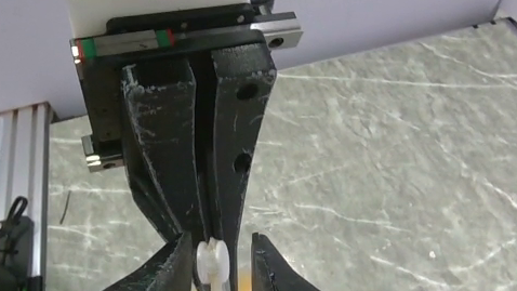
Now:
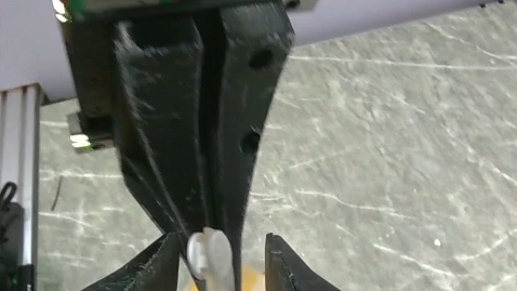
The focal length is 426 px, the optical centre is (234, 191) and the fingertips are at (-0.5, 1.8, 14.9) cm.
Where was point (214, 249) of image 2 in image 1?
[218, 256]
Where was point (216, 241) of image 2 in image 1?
[219, 250]
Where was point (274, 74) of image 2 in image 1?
[260, 103]
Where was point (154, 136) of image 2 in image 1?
[156, 159]
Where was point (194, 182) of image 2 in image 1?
[193, 198]
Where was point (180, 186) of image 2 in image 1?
[180, 202]
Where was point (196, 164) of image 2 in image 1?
[194, 183]
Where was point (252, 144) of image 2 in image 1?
[244, 164]
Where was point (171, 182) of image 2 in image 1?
[172, 198]
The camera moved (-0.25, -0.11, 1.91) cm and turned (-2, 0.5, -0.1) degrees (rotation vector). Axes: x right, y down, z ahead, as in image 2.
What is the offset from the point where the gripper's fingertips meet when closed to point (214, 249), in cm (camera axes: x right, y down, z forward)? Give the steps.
Same point in image 1: (218, 256)
Lens distortion: small
With the camera's turn undone = (218, 256) rotated by (2, -0.5, 0.1) degrees = (214, 241)
Shift in y = 241 - 249 = -8 px, too small to triangulate
Depth by eye ≈ 15.6 cm
Right of the camera = (x - centre x) · depth / focal length = (214 - 234) · 15.6 / 426 = -0.7 cm
Down from the camera = (y - centre y) · depth / focal length = (249 - 191) · 15.6 / 426 = 2.1 cm
From the fingertips = (right, down, depth) - fingertips = (-0.7, 2.1, 15.6) - (-0.5, 1.8, 14.9) = (-0.2, 0.3, 0.7) cm
If I closed now, would that point be between the fingertips? yes
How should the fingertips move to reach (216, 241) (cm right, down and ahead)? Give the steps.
Same point in image 1: (219, 250)
Lens distortion: small
With the camera's turn undone = (219, 250) rotated by (2, -0.5, 0.1) degrees = (215, 235)
Shift in y = 235 - 241 = -6 px, too small to triangulate
Depth by eye ≈ 15.7 cm
Right of the camera = (x - centre x) · depth / focal length = (216 - 234) · 15.7 / 426 = -0.7 cm
Down from the camera = (y - centre y) · depth / focal length = (241 - 191) · 15.7 / 426 = 1.8 cm
From the fingertips = (right, down, depth) - fingertips = (-0.7, 1.8, 15.7) - (-0.5, 1.8, 14.9) = (-0.2, 0.0, 0.8) cm
If I closed now, would that point be between the fingertips? yes
